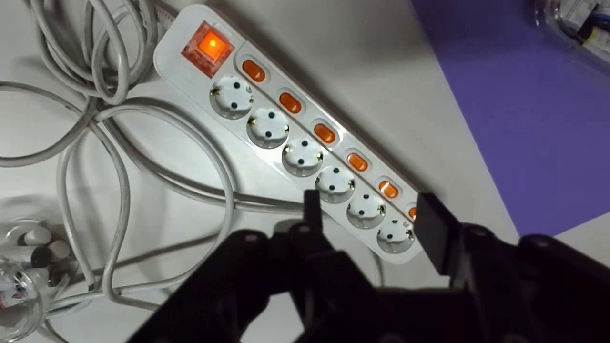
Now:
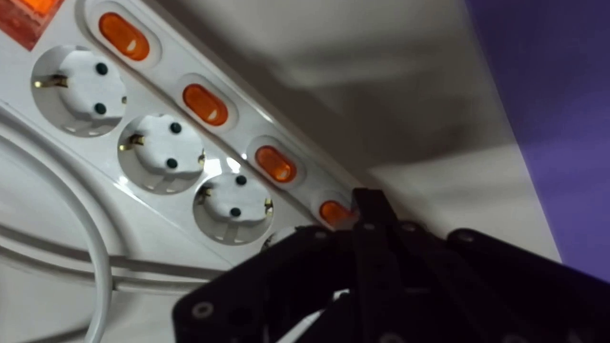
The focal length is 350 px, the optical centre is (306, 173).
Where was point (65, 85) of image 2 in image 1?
[218, 94]
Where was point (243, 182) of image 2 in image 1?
[305, 144]
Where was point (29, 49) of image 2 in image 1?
[211, 78]
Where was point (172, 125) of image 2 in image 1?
[270, 113]
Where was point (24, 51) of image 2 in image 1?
[208, 78]
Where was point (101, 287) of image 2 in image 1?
[228, 207]
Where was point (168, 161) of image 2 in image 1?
[267, 133]
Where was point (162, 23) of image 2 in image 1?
[271, 64]
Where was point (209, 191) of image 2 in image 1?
[287, 150]
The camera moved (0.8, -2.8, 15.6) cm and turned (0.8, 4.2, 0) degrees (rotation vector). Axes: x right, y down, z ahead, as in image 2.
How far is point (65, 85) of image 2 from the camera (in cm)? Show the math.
Match in image 1: (218, 94)
Lens distortion: small
Without the rotation = (218, 94) rotated by (-0.8, -4.2, 0) degrees = (190, 97)
Parallax in x = 190 − 65 = 125 px
Pixels from centre = 190 − 306 = -116 px
Depth = (focal length × move right − pixels from centre × move ahead) / parallax = (350 × 0.8 − (-116) × 15.6) / 125 = (280 − (-1809.6)) / 125 = 2089.6 / 125 = 16.7 cm
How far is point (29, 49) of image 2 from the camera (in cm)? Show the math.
Match in image 1: (211, 78)
Lens distortion: small
Without the rotation = (211, 78) rotated by (-0.8, -4.2, 0) degrees = (183, 81)
Parallax in x = 183 − 29 = 154 px
Pixels from centre = 183 − 306 = -123 px
Depth = (focal length × move right − pixels from centre × move ahead) / parallax = (350 × 0.8 − (-123) × 15.6) / 154 = (280 − (-1918.8)) / 154 = 2198.8 / 154 = 14.3 cm
